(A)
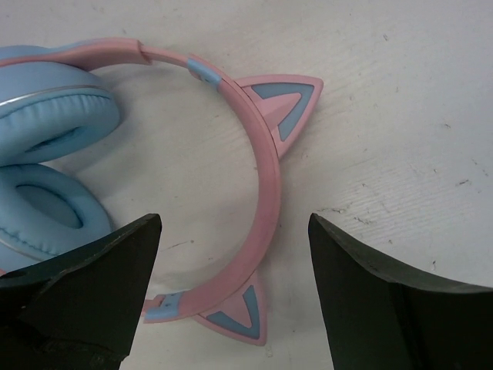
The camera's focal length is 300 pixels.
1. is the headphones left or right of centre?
left
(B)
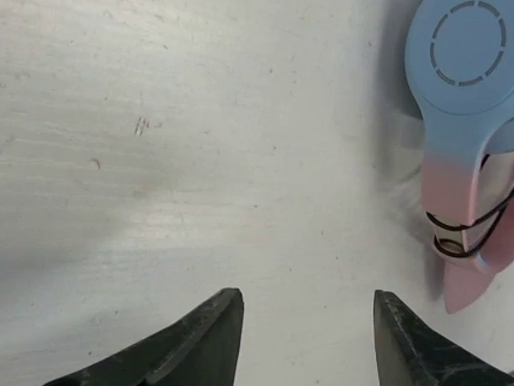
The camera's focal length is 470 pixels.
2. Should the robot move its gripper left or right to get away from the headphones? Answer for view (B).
left
